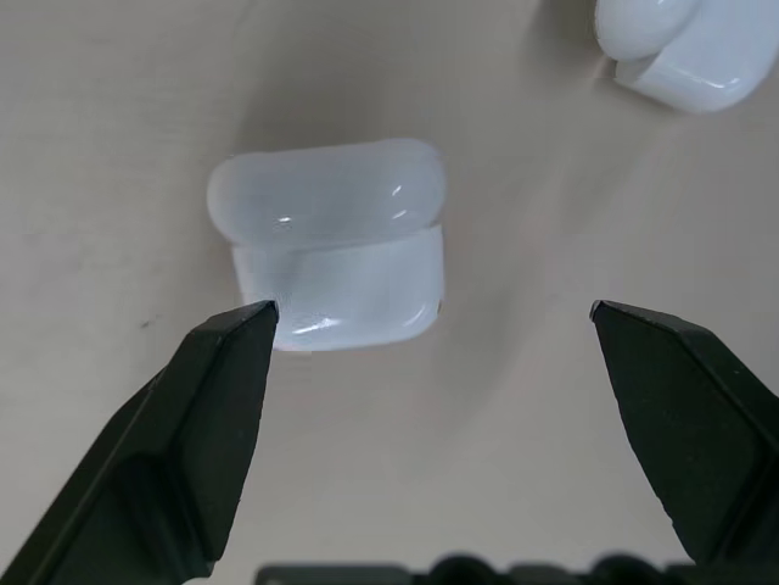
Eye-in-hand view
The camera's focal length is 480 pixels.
Prompt: Compared to 3 centimetres, is the closed white case wider? Write 1 for yes and 0 for no.
Response: 1

